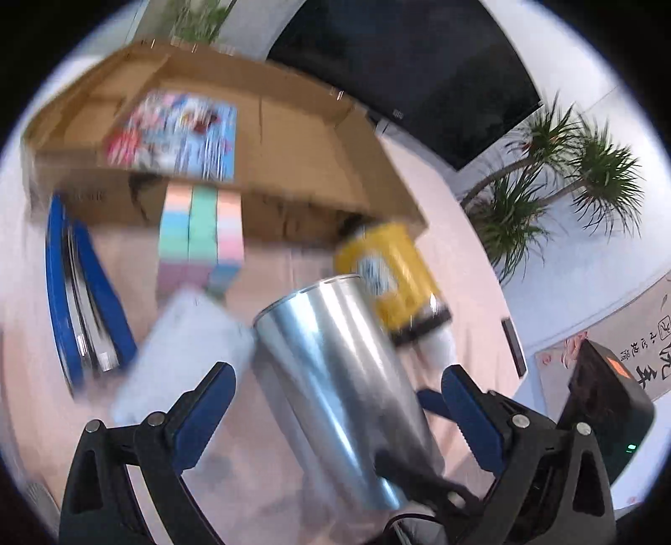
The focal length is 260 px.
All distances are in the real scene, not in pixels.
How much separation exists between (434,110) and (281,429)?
3.617ft

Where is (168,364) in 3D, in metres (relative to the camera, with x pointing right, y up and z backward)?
(-0.095, -0.045, -0.121)

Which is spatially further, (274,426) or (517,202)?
(517,202)

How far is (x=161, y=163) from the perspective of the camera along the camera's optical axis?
15.1 centimetres

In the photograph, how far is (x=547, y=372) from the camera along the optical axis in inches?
43.50

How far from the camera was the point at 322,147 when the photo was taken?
0.37 metres

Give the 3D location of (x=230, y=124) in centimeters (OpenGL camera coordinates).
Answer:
(-10.9, 16.7, -21.5)

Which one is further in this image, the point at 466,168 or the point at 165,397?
the point at 466,168

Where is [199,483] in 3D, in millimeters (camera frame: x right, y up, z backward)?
(-85, -124, -109)

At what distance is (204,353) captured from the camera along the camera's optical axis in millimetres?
136

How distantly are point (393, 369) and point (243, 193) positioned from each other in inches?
6.16

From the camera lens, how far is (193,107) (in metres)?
0.20

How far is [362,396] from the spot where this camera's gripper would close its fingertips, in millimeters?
36

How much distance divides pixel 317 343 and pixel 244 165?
0.23 m

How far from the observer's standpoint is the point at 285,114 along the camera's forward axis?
358 millimetres

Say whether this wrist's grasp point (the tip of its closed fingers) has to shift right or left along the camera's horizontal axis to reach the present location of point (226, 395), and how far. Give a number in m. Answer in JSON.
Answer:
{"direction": "left", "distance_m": 0.043}

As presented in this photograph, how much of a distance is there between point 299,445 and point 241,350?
0.272 ft

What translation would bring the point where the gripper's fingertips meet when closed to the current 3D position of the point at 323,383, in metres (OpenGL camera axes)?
(-0.006, -0.023, -0.014)

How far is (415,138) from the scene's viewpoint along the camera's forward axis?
0.93 metres

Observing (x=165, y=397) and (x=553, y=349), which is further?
(x=553, y=349)

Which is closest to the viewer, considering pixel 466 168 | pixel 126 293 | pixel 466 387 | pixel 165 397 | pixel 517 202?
pixel 466 387

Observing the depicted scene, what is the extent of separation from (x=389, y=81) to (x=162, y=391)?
996 mm

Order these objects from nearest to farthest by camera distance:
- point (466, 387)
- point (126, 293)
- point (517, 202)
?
point (466, 387) → point (126, 293) → point (517, 202)

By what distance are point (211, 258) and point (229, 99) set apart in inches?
13.07

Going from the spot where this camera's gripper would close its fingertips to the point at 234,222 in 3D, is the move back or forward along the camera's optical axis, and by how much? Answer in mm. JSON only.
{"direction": "forward", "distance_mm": 28}

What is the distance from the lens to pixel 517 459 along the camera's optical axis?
0.04 meters

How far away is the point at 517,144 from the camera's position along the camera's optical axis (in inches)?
38.29
